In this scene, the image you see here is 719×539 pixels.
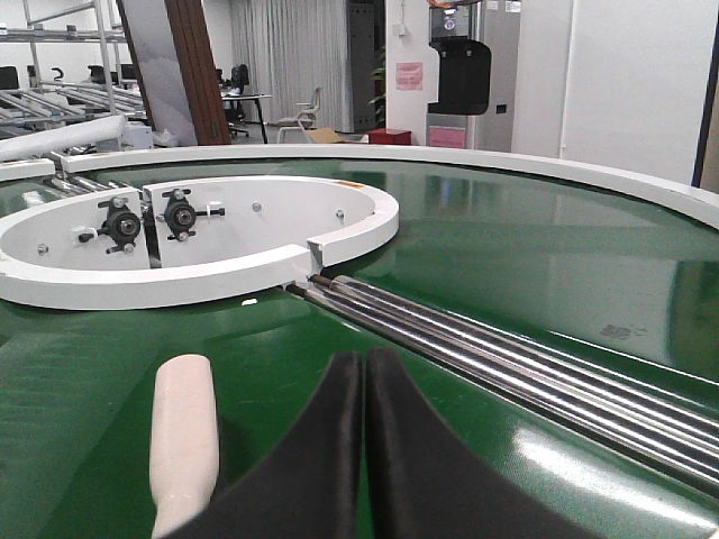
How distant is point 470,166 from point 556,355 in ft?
3.43

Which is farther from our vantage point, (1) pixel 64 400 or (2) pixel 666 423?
(1) pixel 64 400

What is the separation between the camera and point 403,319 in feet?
1.96

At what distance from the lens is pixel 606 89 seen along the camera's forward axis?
130.77 inches

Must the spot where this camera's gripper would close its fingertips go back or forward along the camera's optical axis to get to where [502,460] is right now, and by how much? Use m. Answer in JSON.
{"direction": "forward", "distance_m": 0.261}

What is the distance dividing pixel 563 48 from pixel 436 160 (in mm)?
2320

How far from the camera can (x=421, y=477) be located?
0.237 feet

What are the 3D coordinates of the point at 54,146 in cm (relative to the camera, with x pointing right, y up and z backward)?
(-97.4, 33.0, -177.9)

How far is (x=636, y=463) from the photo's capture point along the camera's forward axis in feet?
1.23

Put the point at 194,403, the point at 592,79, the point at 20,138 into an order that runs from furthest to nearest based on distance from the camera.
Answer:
the point at 592,79, the point at 20,138, the point at 194,403

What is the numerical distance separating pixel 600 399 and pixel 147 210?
35.29 inches

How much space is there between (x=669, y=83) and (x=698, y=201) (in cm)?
256.8

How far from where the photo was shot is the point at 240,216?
45.86 inches

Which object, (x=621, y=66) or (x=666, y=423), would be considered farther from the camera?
(x=621, y=66)

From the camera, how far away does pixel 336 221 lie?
1.10 m

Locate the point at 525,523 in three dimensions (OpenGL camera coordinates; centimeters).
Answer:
(1.8, -3.0, -6.0)

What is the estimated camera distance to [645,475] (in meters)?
0.36

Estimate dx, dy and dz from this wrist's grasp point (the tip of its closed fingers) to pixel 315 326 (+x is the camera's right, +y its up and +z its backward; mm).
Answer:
(-48, -51, -466)

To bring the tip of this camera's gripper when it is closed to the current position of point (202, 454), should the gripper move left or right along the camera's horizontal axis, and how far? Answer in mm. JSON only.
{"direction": "left", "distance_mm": 87}

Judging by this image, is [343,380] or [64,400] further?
[64,400]

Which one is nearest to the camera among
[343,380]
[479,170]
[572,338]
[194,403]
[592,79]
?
[343,380]

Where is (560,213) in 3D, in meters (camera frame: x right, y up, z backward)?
(0.365, 0.066, -1.016)

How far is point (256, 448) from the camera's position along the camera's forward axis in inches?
15.73

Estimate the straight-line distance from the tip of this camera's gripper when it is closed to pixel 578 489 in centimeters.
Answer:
29.8

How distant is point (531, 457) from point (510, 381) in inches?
3.91

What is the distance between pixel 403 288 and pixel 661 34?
3096 mm

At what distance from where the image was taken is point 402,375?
12.2cm
